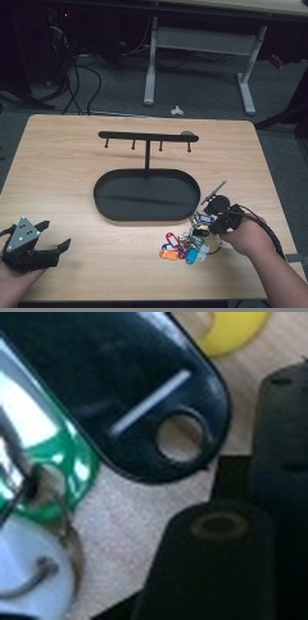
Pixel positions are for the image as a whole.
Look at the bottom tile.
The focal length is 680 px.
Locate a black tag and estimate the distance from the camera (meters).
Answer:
(94, 360), 0.101 meters

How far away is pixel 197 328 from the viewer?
4.25 inches

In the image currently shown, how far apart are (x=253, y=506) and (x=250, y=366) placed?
0.040 m

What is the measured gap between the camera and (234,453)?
0.101m

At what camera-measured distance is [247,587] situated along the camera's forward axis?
0.205 feet

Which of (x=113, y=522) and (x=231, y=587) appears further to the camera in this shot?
(x=113, y=522)

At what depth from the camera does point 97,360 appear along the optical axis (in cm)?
10.1

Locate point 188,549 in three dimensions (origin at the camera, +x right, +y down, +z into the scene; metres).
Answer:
(0.004, 0.008, 0.068)

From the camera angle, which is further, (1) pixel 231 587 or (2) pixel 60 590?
(2) pixel 60 590

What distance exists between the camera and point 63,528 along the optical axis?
117mm

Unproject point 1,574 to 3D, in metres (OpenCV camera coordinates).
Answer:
(-0.023, 0.017, 0.117)

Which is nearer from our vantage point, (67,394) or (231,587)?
(231,587)

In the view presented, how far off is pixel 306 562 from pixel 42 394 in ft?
0.182

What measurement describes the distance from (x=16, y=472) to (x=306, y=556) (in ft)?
0.181

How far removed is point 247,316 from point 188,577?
0.054 m

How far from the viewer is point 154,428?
0.332 ft

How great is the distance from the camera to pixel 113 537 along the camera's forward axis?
0.117 meters

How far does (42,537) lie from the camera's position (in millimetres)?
115
